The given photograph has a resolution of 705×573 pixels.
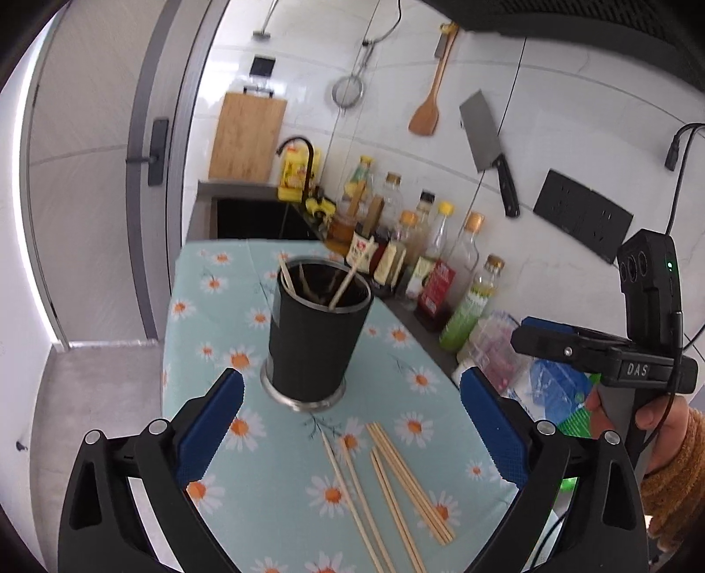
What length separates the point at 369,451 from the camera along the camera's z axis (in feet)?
0.986

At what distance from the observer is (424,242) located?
55.1 centimetres

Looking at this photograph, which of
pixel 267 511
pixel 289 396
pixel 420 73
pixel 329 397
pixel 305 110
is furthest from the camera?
pixel 305 110

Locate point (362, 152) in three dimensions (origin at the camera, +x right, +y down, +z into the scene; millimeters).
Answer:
(29, -489, 841)

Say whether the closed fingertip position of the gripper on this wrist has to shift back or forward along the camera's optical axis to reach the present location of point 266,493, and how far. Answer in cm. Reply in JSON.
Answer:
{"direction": "forward", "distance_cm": 8.9}

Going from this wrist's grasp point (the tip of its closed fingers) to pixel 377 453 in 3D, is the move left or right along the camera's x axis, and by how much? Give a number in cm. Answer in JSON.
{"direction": "right", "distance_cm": 3.0}

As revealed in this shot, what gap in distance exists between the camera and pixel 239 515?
0.188m

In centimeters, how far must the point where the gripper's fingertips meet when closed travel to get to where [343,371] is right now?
21.4

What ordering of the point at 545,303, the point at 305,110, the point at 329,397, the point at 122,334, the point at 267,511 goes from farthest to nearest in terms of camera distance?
the point at 122,334, the point at 305,110, the point at 545,303, the point at 329,397, the point at 267,511

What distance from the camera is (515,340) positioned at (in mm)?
150

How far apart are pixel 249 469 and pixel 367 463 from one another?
140 mm

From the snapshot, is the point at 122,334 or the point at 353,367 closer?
the point at 353,367

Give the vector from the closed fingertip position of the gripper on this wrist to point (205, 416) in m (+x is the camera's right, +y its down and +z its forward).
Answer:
(-0.049, 0.006, -0.056)

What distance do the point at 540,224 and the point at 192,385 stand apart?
1.945 ft

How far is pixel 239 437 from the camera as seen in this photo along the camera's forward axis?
266 millimetres

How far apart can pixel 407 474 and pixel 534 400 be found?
22.6 centimetres

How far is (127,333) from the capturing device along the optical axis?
1.115 meters

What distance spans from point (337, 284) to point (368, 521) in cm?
28.6

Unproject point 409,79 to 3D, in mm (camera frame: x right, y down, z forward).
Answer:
(162, -639, 608)

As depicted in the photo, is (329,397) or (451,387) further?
(451,387)

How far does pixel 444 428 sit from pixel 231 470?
29.5 cm

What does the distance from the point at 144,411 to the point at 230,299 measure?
1.049 meters

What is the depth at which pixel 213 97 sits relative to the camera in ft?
2.365

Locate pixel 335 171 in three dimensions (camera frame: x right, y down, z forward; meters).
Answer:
(-0.078, -0.499, 1.019)

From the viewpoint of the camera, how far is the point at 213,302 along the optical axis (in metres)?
0.442

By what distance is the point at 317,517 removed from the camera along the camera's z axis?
0.694 feet

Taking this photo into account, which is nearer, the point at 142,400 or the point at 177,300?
the point at 177,300
